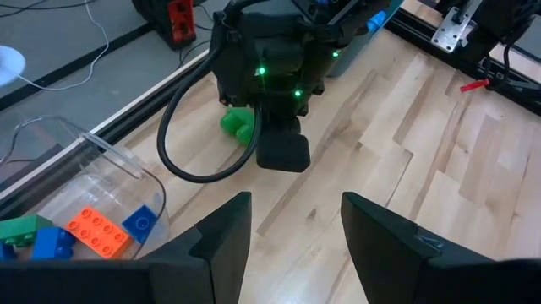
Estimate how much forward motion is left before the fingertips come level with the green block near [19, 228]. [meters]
~0.151 meters
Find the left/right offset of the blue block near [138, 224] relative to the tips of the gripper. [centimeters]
left 16.6 centimeters
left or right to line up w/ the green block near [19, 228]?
left
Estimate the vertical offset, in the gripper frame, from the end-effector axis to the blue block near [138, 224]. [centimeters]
down 12.7 centimeters
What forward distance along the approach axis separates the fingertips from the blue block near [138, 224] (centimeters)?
~17.0 centimeters
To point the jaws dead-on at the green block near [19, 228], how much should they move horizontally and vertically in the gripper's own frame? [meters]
left 0.285 meters, then down 0.120 meters
